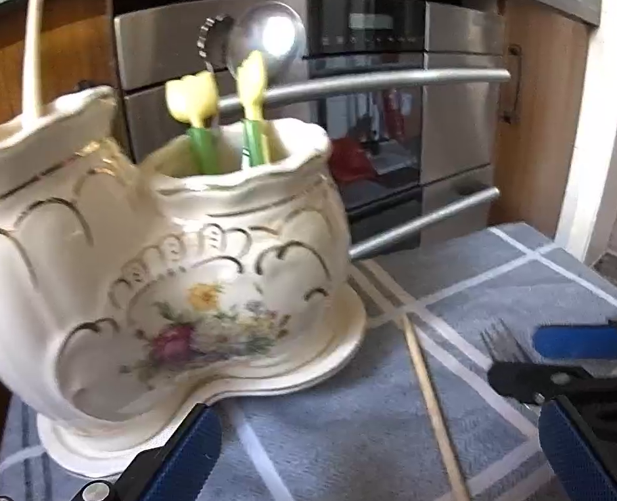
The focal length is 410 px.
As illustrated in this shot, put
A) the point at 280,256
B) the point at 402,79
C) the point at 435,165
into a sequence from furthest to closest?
the point at 435,165
the point at 402,79
the point at 280,256

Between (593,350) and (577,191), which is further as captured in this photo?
(577,191)

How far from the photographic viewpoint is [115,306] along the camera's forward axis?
12.0cm

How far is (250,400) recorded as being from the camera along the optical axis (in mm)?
194

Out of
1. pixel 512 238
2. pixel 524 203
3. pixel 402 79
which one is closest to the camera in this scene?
pixel 512 238

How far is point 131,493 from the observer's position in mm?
71

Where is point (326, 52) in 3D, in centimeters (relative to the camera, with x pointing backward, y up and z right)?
(-42.6, 22.7, 1.3)

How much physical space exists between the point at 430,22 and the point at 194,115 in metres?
0.446

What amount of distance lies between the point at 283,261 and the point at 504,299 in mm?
168

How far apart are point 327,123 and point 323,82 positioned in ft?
0.255

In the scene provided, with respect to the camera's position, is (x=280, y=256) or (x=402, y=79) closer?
(x=280, y=256)

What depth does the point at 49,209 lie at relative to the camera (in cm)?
10.2

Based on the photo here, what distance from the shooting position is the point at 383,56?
469 mm

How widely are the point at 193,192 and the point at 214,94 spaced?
78mm

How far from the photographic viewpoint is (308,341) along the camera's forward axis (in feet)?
0.566

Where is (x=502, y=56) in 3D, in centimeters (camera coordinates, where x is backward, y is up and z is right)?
(-58.9, 35.1, 31.9)

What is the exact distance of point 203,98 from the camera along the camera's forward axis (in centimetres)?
18.2

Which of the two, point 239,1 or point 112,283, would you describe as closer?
point 112,283

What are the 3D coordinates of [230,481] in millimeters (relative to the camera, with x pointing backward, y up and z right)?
(-156, -100, -39)

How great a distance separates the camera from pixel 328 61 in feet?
1.415

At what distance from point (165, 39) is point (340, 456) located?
0.362 meters

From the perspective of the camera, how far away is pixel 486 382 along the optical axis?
18.6 cm

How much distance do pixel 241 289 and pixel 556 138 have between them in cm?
95.2
